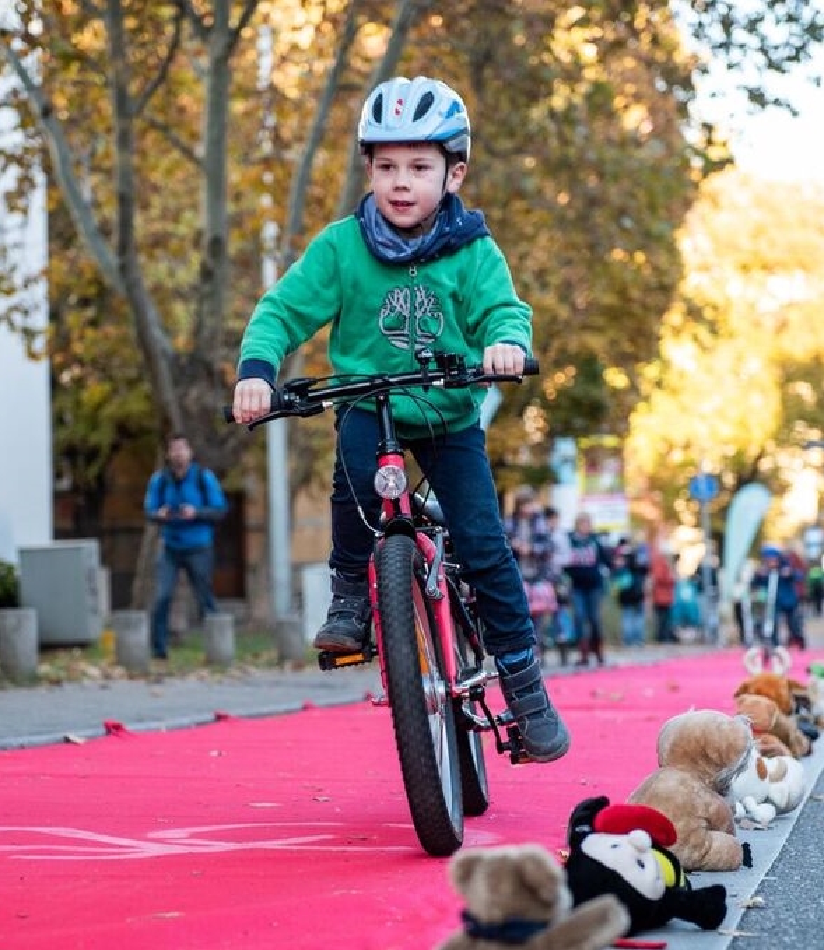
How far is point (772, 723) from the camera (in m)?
8.51
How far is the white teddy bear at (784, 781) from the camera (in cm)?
729.7
